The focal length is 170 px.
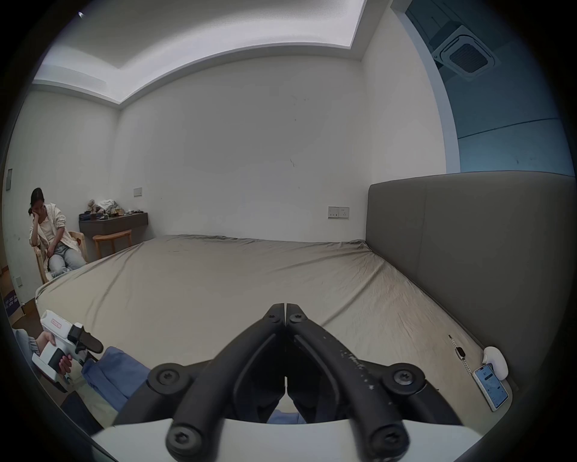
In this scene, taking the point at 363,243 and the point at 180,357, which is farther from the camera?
the point at 363,243

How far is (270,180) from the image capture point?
137.1 cm

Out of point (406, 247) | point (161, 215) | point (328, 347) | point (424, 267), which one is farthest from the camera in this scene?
point (161, 215)

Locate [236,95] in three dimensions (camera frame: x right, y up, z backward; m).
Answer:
(-0.490, 1.275, -1.226)

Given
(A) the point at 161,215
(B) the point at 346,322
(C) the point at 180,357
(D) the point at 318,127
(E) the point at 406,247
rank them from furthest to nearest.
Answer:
(A) the point at 161,215 > (D) the point at 318,127 > (E) the point at 406,247 > (B) the point at 346,322 > (C) the point at 180,357

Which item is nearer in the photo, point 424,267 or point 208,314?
point 208,314

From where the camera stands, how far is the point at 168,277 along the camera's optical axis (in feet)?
2.259

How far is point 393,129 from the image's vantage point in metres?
0.870

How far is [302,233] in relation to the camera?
4.733ft

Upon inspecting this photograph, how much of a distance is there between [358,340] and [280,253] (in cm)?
80.0

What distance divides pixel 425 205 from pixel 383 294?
0.427 m

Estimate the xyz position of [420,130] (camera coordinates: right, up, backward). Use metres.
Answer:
(0.685, 0.522, -0.608)

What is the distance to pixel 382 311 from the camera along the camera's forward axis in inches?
19.75

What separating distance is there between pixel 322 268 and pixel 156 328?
799 mm

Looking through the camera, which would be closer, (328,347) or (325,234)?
(328,347)

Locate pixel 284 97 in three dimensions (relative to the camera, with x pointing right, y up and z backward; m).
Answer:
(-0.036, 1.186, -1.217)

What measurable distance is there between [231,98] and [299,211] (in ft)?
4.155

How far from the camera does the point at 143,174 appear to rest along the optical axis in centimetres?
142.1

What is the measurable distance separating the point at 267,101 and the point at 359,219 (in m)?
1.332

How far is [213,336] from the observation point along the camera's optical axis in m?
0.396

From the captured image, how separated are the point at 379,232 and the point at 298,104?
124.8 centimetres

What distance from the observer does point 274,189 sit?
4.546 feet

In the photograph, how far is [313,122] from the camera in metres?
1.253
